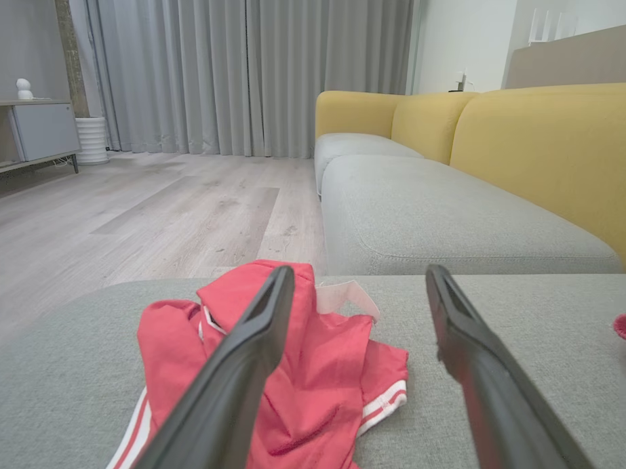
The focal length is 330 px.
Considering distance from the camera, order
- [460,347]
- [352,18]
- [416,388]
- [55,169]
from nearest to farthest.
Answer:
1. [460,347]
2. [416,388]
3. [55,169]
4. [352,18]

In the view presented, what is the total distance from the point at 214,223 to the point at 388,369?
1545 millimetres

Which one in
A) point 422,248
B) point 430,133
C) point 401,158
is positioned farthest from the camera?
point 430,133

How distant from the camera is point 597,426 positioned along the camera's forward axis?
0.181 meters

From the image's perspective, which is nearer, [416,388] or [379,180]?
[416,388]

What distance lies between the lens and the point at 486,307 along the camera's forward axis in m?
0.319

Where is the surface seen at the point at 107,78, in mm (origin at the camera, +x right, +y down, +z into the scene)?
(-1905, -1453, 3377)

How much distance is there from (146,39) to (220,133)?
997 mm

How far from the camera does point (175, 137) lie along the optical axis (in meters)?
3.582

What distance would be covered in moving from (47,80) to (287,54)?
1937 mm

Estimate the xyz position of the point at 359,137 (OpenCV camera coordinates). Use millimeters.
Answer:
(321, -653, 2252)

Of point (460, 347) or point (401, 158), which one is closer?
point (460, 347)

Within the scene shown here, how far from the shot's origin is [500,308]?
12.40 inches

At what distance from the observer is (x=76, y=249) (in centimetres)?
138.1

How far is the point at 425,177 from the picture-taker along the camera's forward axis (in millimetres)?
1009

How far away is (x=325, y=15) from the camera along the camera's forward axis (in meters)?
3.207

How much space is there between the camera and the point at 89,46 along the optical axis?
3260 mm

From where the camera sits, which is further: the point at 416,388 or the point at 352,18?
the point at 352,18

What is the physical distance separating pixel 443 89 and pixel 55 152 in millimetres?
2706

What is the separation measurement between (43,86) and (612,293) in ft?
11.621

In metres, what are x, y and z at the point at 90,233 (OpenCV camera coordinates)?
(-0.946, -0.002, 1.538)

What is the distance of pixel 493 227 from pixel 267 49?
3299mm

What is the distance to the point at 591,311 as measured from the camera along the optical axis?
11.95 inches
